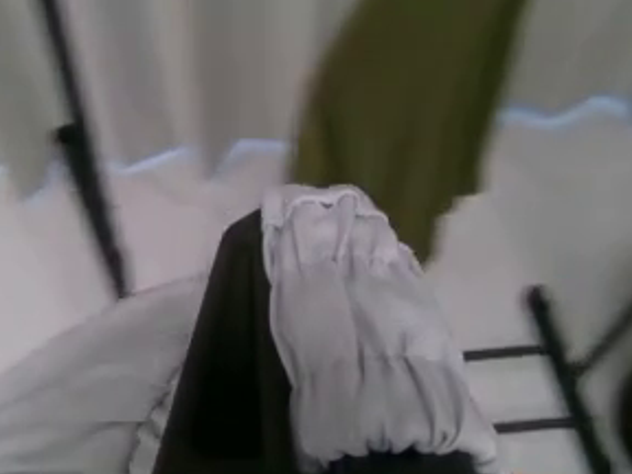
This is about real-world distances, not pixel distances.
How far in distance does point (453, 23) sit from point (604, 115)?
1289mm

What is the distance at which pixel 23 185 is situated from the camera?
1.471m

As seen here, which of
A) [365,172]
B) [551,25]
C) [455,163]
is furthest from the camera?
[551,25]

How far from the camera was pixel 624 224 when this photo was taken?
1.584m

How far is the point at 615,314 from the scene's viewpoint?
1452mm

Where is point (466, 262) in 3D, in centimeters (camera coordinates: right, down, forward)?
(29.7, 5.2, 149.4)

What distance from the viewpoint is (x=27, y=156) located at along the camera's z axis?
1.461m

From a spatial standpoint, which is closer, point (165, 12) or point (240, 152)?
point (165, 12)

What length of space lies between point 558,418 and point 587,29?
2.622 ft

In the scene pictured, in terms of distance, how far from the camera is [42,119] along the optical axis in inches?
56.69

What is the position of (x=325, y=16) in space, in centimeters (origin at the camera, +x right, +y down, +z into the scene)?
(1.4, -40.9, 134.6)

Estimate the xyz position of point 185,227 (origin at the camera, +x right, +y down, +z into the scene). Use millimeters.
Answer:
(-277, -20, 1479)

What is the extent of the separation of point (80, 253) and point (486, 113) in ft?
3.150

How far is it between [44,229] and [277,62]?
1.953ft

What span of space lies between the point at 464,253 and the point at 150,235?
25.40 inches

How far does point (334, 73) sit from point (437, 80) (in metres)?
0.183

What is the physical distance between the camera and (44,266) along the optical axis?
1401mm

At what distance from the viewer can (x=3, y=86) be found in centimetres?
134.0

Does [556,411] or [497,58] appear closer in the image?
[497,58]

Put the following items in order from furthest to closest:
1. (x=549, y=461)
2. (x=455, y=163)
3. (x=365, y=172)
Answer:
1. (x=549, y=461)
2. (x=455, y=163)
3. (x=365, y=172)

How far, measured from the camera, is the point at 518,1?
637 mm

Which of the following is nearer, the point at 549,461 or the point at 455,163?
the point at 455,163

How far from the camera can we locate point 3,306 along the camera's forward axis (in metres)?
1.344
